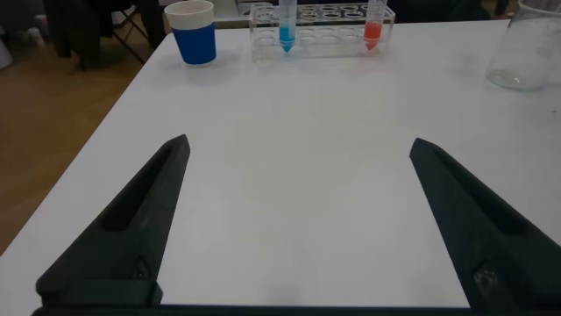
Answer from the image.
Compare the depth of pixel (455,42) and pixel (74,80); which is closer to the camera?
pixel (455,42)
Compare the depth of pixel (323,230) and pixel (363,143); which is closer to the camera?
pixel (323,230)
Compare the depth of pixel (67,129) and pixel (98,183); which is closer to the camera?
pixel (98,183)
distance camera pixel (58,44)
1990 millimeters
Estimate, in the real 3D scene, the distance from pixel (67,129) to pixel (323,230).
1827 millimeters
